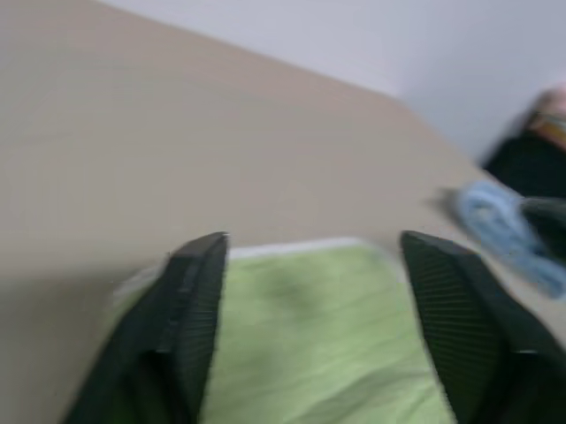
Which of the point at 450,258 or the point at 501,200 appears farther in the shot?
the point at 501,200

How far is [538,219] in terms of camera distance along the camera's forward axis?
0.182 meters

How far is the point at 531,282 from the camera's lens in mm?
405

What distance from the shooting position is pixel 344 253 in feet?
0.914

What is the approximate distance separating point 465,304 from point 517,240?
425mm

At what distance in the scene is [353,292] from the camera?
9.71 inches

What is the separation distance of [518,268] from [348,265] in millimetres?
271

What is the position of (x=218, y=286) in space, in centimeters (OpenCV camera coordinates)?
(-1.7, 1.9, 9.2)

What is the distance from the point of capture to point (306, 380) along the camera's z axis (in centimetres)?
17.7

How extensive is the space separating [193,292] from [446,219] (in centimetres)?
42.7

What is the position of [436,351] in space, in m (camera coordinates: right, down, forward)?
(0.036, 0.032, 0.081)

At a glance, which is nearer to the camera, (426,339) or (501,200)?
(426,339)

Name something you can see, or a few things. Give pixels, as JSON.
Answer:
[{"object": "towel", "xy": [318, 336]}]

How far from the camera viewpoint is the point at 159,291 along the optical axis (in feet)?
0.225

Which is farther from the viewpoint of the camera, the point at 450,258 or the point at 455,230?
the point at 455,230

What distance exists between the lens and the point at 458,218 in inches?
17.90

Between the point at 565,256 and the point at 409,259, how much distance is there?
137 millimetres

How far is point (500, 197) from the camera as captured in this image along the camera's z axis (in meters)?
0.479
